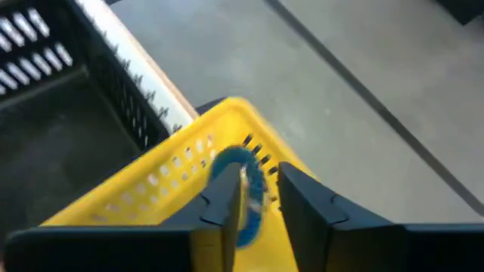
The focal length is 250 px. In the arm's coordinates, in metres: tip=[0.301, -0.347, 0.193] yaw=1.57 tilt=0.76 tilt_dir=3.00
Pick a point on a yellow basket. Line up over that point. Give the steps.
Yellow basket: at (148, 191)
Where the gripper would land: (227, 213)
Error right in the image ~ -0.054 m
Error up in the image ~ -0.004 m
Image right, in the arm's axes = (cos(yaw), sin(yaw)) = (cos(1.57), sin(1.57)) = (0.001, 1.000)
Image up, in the arm's axes = (-sin(yaw), cos(yaw)) = (-1.000, 0.001)
Move = error right * image right + error up * image up = -0.054 * (0.001, 1.000) + (-0.004) * (-1.000, 0.001) = (0.004, -0.054) m
Target = tip + move = (0.301, -0.347) + (0.004, -0.054) = (0.305, -0.401) m
Length of the move = sqrt(0.004**2 + (-0.054)**2) = 0.054 m
Already lined up (within 0.02 m)? 0.054 >= 0.02, so no
